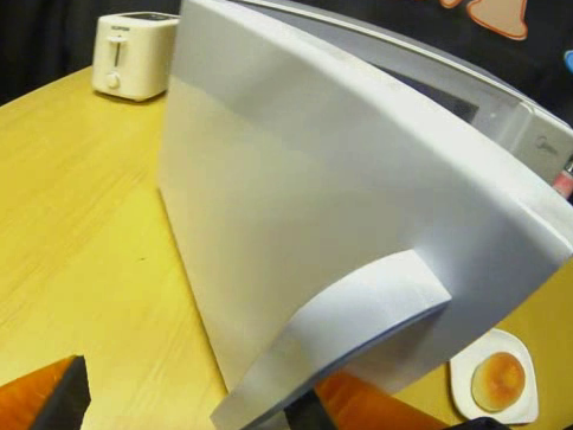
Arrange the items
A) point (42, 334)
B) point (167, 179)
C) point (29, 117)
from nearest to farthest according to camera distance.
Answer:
point (42, 334) → point (167, 179) → point (29, 117)

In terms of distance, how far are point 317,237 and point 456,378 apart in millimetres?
284

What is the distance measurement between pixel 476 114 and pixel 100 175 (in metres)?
0.42

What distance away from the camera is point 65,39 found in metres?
0.72

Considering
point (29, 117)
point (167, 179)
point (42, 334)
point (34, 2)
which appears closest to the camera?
point (42, 334)

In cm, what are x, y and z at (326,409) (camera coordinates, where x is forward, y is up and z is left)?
(10.7, -7.0, -1.7)

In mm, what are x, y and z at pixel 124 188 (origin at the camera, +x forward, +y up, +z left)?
(400, 34, 183)

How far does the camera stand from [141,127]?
0.55 metres

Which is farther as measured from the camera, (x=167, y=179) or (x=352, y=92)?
(x=167, y=179)

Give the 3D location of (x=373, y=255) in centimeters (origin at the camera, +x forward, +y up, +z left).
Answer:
(12.5, -1.5, -3.0)

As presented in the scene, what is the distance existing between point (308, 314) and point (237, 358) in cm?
14.3

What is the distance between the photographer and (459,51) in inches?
25.86

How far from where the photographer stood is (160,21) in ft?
1.73

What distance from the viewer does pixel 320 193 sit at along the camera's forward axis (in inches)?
5.83

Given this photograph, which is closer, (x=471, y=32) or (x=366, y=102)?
(x=366, y=102)

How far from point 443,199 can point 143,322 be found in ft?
0.82

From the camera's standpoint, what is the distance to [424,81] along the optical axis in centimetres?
30.4

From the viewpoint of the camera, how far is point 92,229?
0.33 metres

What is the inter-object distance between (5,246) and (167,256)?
15.4cm

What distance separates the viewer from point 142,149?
19.16 inches

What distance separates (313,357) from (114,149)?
456 millimetres

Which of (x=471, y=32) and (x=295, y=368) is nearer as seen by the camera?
(x=295, y=368)

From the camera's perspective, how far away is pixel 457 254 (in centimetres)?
9.6
